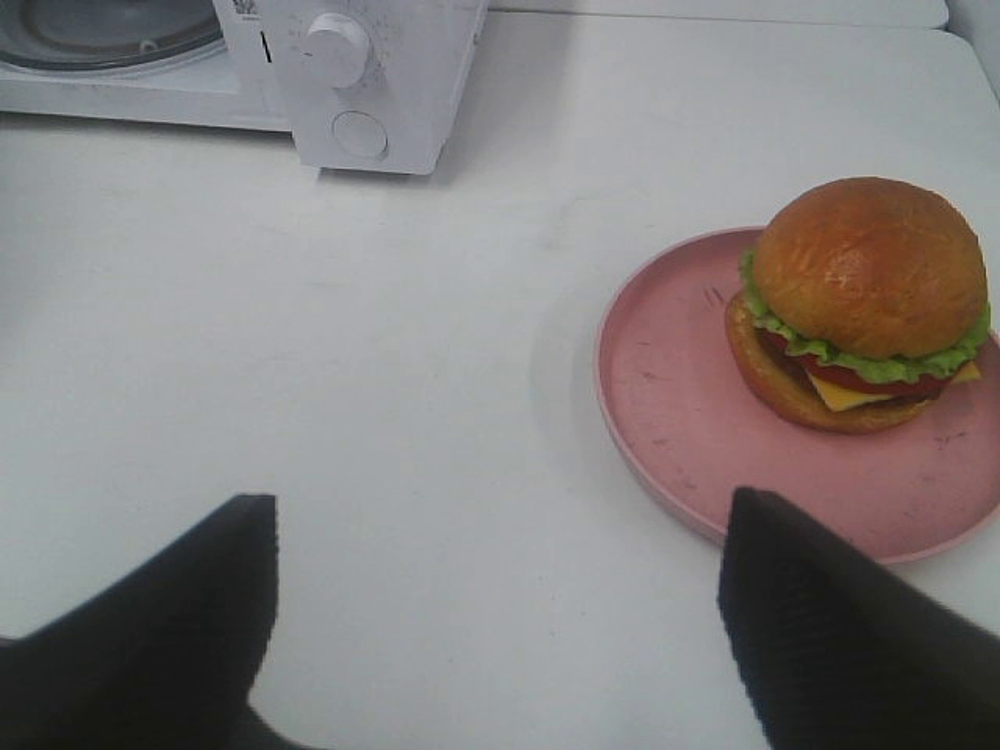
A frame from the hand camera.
### Along the gripper's pointing direction, how far is the fingertip plane from the burger near <866, 303>? Tell me briefly.
It's 220 millimeters.

### Work out how far the gripper fingertips are from the pink plate near <705, 408>. Tell me briefly.
Around 316 millimeters, I'd say.

### By how much, and which way, is the burger near <866, 303> off to the side of the gripper? Tell me briefly.
163 millimeters right.

